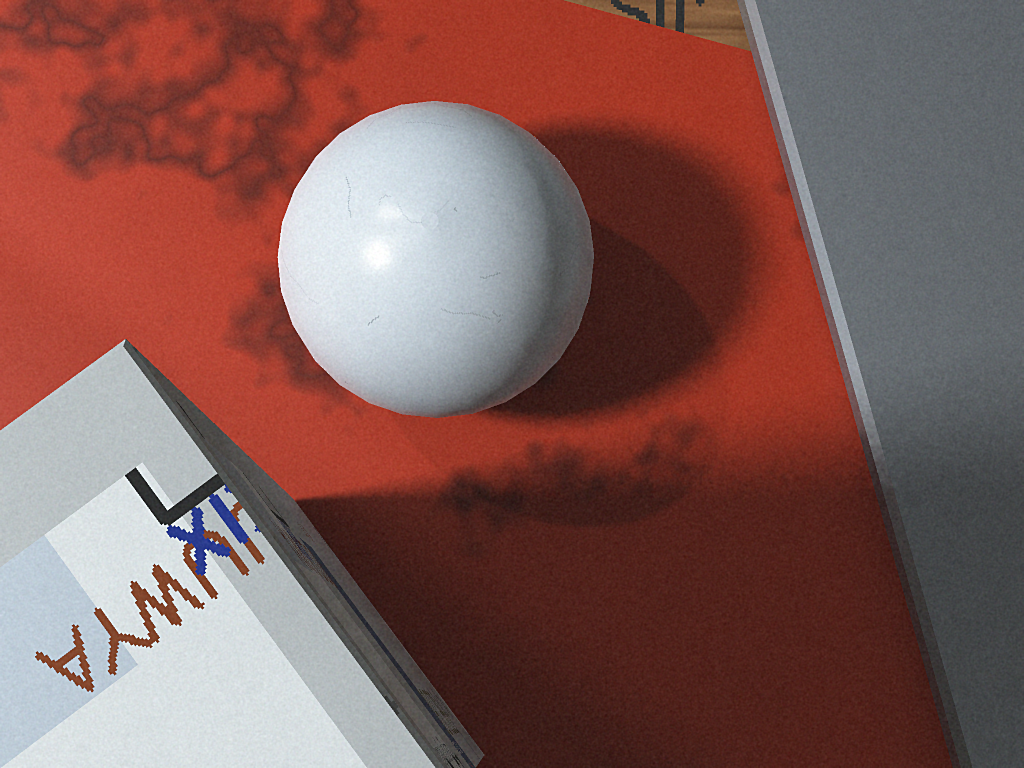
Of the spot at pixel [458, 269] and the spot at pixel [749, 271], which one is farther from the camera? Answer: The spot at pixel [749, 271].
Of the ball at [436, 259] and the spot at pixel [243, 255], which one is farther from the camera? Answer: The spot at pixel [243, 255].
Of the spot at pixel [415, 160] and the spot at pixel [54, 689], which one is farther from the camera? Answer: The spot at pixel [415, 160].
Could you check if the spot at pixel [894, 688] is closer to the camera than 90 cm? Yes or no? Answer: Yes.
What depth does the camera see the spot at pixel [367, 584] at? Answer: Roughly 43.3 cm.
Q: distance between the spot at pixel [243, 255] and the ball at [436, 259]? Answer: Roughly 8.3 cm.
